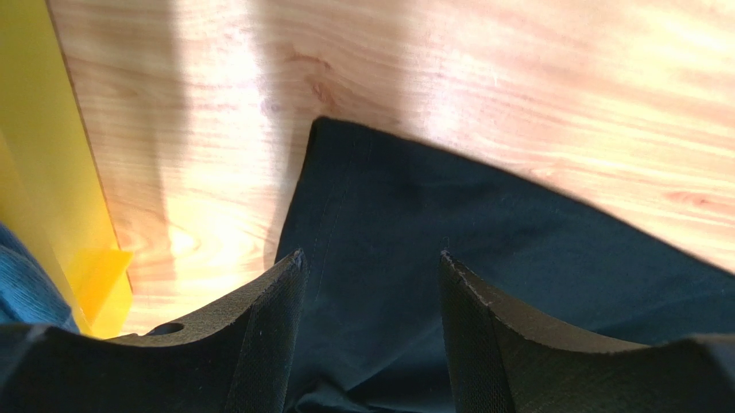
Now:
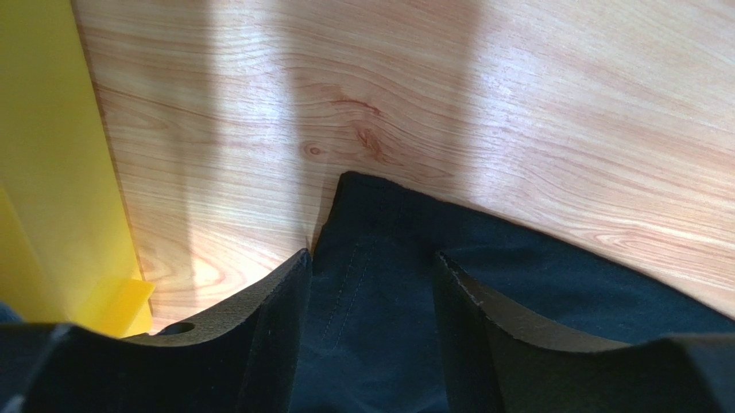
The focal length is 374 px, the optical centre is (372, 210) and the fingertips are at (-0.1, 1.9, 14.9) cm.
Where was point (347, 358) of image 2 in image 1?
[329, 308]
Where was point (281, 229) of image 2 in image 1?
[252, 188]
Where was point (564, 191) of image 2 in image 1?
[497, 130]
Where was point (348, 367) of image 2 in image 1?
[331, 318]
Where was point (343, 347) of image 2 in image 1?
[325, 295]
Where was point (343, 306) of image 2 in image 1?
[319, 253]
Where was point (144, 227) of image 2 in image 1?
[119, 199]
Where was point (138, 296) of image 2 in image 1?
[116, 267]
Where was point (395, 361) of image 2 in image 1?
[375, 308]
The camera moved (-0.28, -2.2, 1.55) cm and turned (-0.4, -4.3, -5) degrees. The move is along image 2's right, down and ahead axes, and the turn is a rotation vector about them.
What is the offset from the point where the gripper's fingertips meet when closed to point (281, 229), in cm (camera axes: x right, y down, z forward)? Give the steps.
Same point in image 1: (252, 188)
Lens distortion: small
With the camera's turn undone = (252, 188) rotated by (0.4, 4.3, 5) degrees = (285, 177)
Shift in y = 177 - 229 = -52 px
Pixels from centre = 177 - 210 = -33 px
Depth = (focal length * move down - pixels from centre * move ahead) / shift = (374 * (-2.2) - (-33) * 1.55) / (-52) = (-822.8 - (-51.15)) / (-52) = -771.65 / (-52) = 14.8 cm
Right of the camera = (x - centre x) * depth / focal length = (281 - 372) * 14.8 / 374 = -3.6 cm
Down from the camera = (y - centre y) * depth / focal length = (229 - 210) * 14.8 / 374 = 0.8 cm
From the fingertips = (right, down, depth) - fingertips = (-3.6, 0.8, 14.8) - (-0.1, 1.9, 14.9) = (-3.5, -1.1, -0.1) cm
If I closed now, would that point be between the fingertips? maybe
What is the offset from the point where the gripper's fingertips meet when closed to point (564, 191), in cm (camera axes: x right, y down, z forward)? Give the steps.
Same point in image 1: (497, 130)
Lens distortion: small
With the camera's turn undone = (497, 130) rotated by (0.4, 4.3, 5) degrees = (536, 138)
Shift in y = 138 - 191 = -53 px
Pixels from centre = 138 - 210 = -72 px
Depth = (focal length * move down - pixels from centre * move ahead) / shift = (374 * (-2.2) - (-72) * 1.55) / (-53) = (-822.8 - (-111.6)) / (-53) = -711.2 / (-53) = 13.4 cm
Right of the camera = (x - centre x) * depth / focal length = (564 - 372) * 13.4 / 374 = 6.9 cm
Down from the camera = (y - centre y) * depth / focal length = (191 - 210) * 13.4 / 374 = -0.7 cm
From the fingertips = (right, down, depth) - fingertips = (6.9, -0.7, 13.4) - (-0.1, 1.9, 14.9) = (7.0, -2.6, -1.5) cm
If I closed now, would that point be between the fingertips? no
